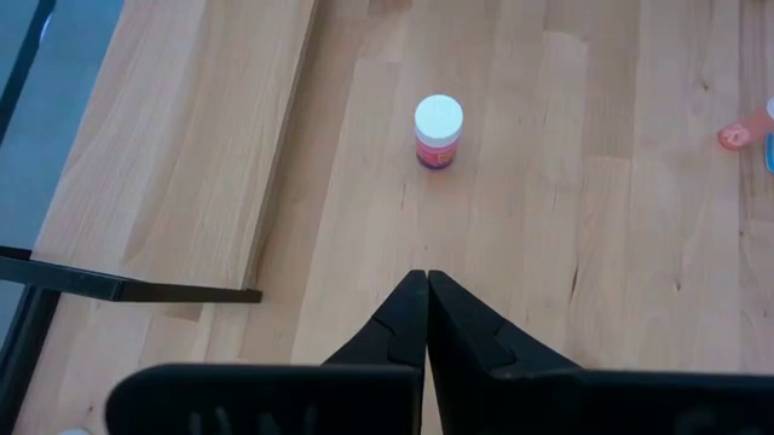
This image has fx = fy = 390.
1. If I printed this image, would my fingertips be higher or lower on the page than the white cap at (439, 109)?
In the image, the fingertips appear lower than the white cap at (439, 109).
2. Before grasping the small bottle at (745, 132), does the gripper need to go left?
no
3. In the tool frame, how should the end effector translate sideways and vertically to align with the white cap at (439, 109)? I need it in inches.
Go 1.1 in to the right and 1.3 in up.
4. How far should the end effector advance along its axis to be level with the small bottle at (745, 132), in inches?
About 10.3 in along the axis.
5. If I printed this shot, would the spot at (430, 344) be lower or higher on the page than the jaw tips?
In the shot, the spot at (430, 344) appears lower than the jaw tips.
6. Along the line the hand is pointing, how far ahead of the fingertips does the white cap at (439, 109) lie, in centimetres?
Approximately 23.2 cm.
